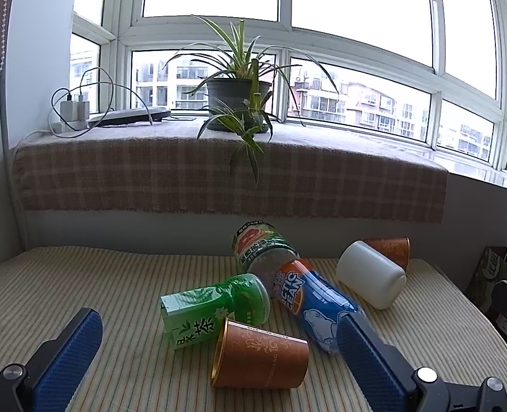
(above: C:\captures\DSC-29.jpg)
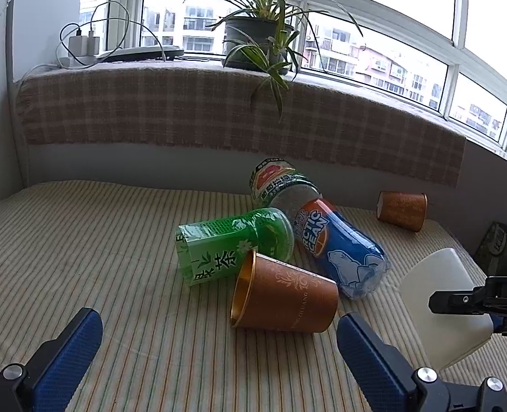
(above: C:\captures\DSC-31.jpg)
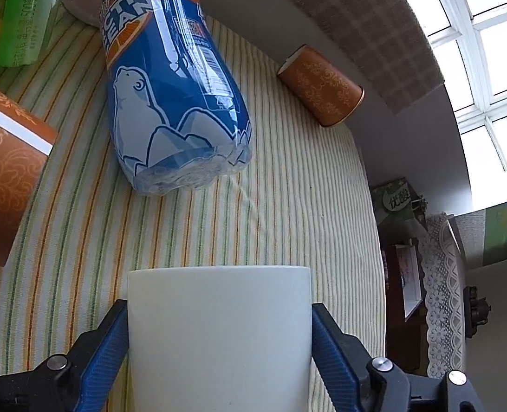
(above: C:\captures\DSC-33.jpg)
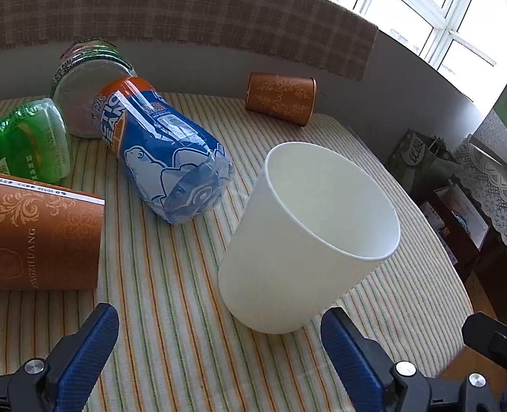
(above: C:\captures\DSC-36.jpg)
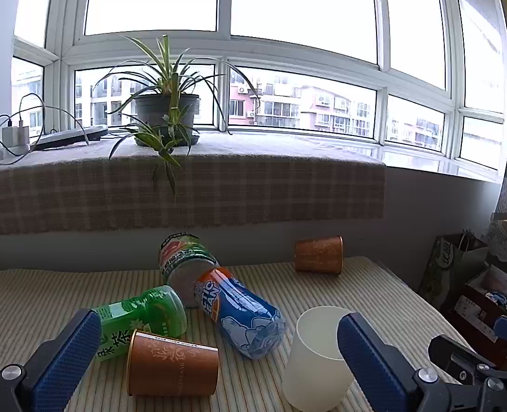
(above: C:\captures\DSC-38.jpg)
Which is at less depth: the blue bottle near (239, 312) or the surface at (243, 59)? It looks like the blue bottle near (239, 312) is nearer.
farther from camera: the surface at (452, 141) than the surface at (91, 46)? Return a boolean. true
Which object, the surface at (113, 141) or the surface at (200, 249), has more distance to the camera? The surface at (113, 141) lies farther out.
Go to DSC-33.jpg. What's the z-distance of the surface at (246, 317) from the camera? Estimated at 3.1 inches.
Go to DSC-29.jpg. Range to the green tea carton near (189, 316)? The depth is 10.7 inches.
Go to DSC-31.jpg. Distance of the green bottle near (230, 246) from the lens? I'd estimate 10.8 inches.
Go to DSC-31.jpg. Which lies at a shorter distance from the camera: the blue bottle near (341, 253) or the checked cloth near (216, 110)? The blue bottle is closest.
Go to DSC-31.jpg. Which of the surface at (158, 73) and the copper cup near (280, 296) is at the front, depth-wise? The closer one is the copper cup near (280, 296).
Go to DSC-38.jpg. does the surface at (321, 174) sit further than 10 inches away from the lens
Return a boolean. true
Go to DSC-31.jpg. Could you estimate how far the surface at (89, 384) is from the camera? About 6.5 inches.
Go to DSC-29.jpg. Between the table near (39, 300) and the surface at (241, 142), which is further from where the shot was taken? The surface at (241, 142) is deeper.
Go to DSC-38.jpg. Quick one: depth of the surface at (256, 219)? Roughly 21.9 inches.
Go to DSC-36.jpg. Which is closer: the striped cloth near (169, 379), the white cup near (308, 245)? The nearer one is the white cup.
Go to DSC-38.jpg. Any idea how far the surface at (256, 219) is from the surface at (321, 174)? That's roughly 6.3 inches.
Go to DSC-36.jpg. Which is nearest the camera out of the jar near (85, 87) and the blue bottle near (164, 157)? The blue bottle, I think.
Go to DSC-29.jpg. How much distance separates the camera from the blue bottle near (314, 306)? 12.2 inches or so.
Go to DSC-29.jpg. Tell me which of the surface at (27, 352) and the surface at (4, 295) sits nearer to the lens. Pretty sure it's the surface at (27, 352).
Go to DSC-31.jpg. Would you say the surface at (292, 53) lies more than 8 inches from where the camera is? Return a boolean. true
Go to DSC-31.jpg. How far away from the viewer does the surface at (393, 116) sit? Estimated at 19.1 inches.
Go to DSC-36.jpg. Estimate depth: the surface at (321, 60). Maybe 17.8 inches.
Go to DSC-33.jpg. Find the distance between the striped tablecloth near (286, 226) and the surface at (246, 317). 5.9 inches or so.
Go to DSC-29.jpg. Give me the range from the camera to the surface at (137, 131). It's roughly 21.1 inches from the lens.
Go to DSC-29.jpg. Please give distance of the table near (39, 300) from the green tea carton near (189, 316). They're about 9.4 inches apart.
